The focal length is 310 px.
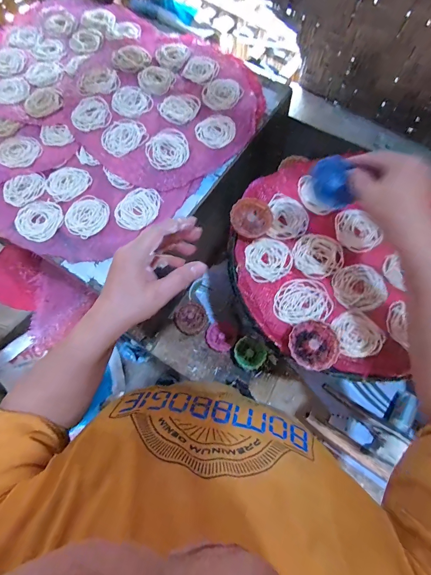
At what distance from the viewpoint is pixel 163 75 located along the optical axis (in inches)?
23.31

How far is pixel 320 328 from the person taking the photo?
0.400m

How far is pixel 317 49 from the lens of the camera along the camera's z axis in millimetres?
712

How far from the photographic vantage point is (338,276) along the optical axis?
0.444 m

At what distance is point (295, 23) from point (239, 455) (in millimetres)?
873

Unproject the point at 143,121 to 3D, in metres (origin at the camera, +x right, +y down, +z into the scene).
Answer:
(-0.127, -0.291, 0.544)

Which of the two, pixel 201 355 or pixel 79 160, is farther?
pixel 201 355

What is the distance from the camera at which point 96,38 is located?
639 millimetres

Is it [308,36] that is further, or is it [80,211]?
[308,36]

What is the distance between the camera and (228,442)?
0.998 ft

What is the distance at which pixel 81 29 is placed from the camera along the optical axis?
0.648 meters

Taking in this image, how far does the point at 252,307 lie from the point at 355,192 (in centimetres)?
19.2

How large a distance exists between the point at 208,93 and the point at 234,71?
0.073m

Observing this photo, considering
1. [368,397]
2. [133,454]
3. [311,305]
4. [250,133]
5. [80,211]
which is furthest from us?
[368,397]

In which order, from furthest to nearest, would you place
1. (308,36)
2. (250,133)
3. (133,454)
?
1. (308,36)
2. (250,133)
3. (133,454)

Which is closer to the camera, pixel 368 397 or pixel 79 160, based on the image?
pixel 79 160

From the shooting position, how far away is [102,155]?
1.741 feet

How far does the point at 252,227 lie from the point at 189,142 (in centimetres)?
19.9

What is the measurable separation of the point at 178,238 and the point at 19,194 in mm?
344

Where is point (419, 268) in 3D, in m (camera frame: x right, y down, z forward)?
(0.206, -0.019, 0.312)

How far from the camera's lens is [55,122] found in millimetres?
554

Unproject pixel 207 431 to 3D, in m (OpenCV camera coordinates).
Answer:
(-0.008, 0.145, 0.313)

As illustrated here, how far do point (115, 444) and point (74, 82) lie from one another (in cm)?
62.7
